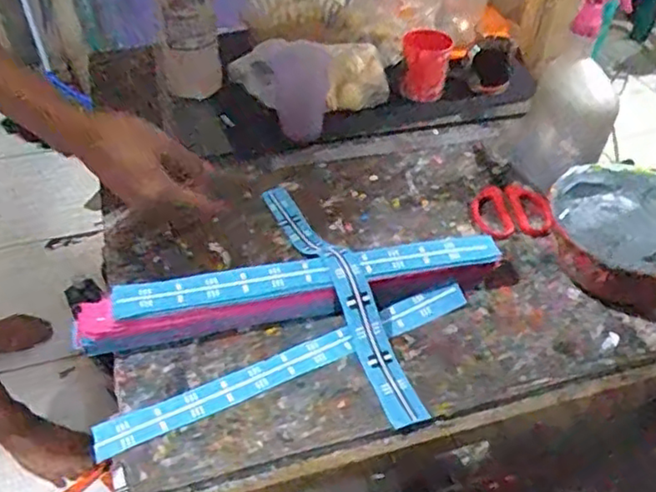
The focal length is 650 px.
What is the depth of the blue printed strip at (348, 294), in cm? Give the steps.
Edge pixels: (283, 187), (416, 423)
Actual size ≈ 28.5 cm
Size in the image = √((416 − 283)² + (423 − 187)²) = 271 px
Depth = focal length × actual size / size in the image = 650 × 28.5 / 271 = 68.4 cm
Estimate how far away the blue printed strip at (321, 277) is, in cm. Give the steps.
Edge pixels: (110, 304), (498, 247)
Actual size ≈ 39.7 cm
Size in the image = √((498 − 110)² + (304 − 247)²) = 392 px
Depth = focal length × actual size / size in the image = 650 × 39.7 / 392 = 65.8 cm
